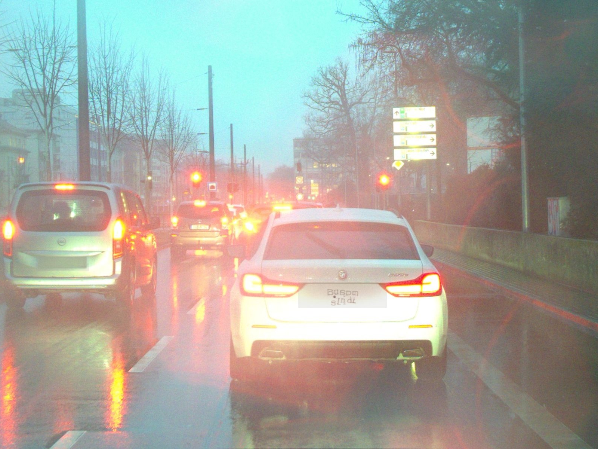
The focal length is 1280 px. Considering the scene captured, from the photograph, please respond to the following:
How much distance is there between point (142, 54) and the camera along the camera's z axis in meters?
41.8

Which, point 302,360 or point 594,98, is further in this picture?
point 594,98

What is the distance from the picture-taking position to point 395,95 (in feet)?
173

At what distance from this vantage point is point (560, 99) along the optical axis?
80.7 ft

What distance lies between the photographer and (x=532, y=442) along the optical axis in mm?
9716

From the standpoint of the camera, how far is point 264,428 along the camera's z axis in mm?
9845

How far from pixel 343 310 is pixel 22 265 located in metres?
8.53

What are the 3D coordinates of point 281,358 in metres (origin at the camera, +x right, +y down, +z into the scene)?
(-0.14, 1.03, 9.94)

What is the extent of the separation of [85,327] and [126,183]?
2018 millimetres

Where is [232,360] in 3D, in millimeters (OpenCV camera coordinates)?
(-514, 1046, 9954)

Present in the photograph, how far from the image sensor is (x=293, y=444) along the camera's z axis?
9928 mm

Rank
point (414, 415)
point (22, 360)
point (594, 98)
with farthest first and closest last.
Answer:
point (594, 98), point (22, 360), point (414, 415)

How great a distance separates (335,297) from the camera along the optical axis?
9.97 m

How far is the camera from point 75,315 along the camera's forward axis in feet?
57.1

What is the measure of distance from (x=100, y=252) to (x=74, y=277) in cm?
50

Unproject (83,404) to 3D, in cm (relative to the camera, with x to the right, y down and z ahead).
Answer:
(-291, 242, 1737)

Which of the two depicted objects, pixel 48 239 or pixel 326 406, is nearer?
pixel 326 406

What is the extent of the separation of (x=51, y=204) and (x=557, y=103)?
11.3m

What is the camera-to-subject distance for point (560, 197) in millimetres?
30902

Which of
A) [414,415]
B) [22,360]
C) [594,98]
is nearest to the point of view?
[414,415]

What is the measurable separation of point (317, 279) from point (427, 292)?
0.87m

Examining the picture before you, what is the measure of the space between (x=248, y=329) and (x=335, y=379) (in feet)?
2.56

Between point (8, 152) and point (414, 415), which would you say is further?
point (8, 152)
